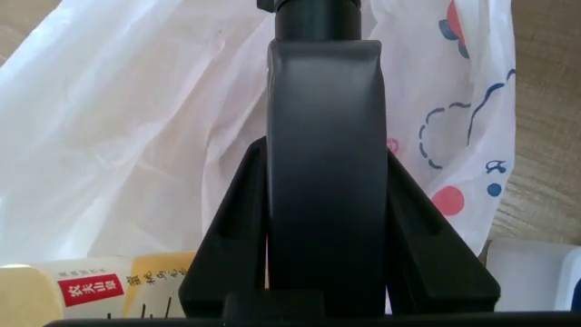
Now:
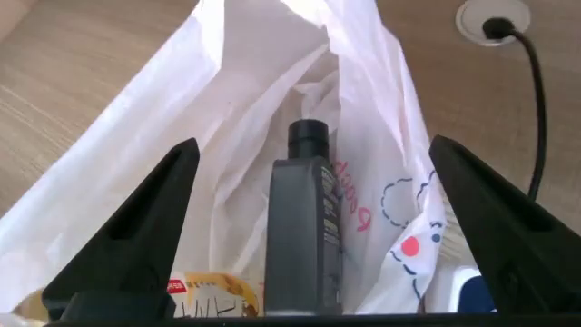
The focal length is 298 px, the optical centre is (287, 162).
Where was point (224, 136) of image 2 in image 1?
[215, 77]
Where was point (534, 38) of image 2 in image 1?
out of view
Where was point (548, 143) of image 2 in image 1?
out of view
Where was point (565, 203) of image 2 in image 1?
out of view
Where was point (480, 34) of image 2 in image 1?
out of view
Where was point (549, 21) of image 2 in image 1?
out of view
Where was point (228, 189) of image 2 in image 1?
[222, 145]
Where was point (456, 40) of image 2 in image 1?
out of view
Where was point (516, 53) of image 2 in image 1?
out of view
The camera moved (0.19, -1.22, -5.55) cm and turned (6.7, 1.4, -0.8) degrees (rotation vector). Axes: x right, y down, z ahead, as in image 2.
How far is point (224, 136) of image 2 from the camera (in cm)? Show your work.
Same point in image 1: (215, 77)
Lens distortion: small
With the camera's turn undone = (215, 77) rotated by (-6.7, -1.4, 0.8) degrees = (210, 112)
Parallax in y = 112 - 136 = -24 px
Pixels from centre = 112 - 162 = -50 px
Depth = (focal length * move down - pixels from centre * move ahead) / parallax = (298 * (-1.22) - (-50) * (-5.55)) / (-24) = (-363.56 - 277.5) / (-24) = -641.06 / (-24) = 26.7 cm
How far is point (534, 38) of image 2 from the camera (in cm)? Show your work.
Same point in image 1: out of view, so can't triangulate
Depth: about 25.4 cm
